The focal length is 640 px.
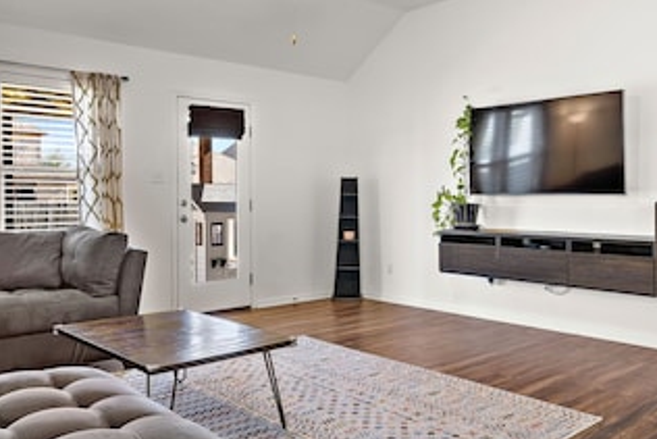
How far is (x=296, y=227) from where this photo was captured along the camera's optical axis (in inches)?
268

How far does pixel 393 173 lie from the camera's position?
6.70m

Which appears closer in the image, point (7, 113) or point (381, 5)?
point (7, 113)

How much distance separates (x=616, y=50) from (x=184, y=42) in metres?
3.63

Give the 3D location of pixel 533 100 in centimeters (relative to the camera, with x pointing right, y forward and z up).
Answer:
(170, 536, 99)

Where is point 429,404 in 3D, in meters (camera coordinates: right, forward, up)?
(0.53, 3.41, -0.98)

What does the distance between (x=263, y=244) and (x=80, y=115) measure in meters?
2.20

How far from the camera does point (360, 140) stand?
7099mm

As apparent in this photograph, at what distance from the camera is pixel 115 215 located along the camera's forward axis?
5384 mm

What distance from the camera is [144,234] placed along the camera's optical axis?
5.67m

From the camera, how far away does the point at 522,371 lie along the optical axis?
13.4 feet

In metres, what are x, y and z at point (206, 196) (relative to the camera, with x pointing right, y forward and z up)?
(-1.19, 6.15, 0.23)

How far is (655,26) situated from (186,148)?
400cm

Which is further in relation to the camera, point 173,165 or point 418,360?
point 173,165

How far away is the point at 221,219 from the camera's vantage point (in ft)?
20.5

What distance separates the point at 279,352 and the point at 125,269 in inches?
46.7

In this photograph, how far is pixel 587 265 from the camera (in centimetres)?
468

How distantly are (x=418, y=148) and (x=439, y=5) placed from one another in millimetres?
1400

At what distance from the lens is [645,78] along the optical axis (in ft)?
15.6

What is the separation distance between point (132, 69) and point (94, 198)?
47.5 inches

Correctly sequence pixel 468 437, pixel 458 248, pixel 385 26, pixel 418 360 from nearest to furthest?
pixel 468 437
pixel 418 360
pixel 458 248
pixel 385 26

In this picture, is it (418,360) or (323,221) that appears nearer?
(418,360)

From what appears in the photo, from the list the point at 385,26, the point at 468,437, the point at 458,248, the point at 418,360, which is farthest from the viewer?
the point at 385,26
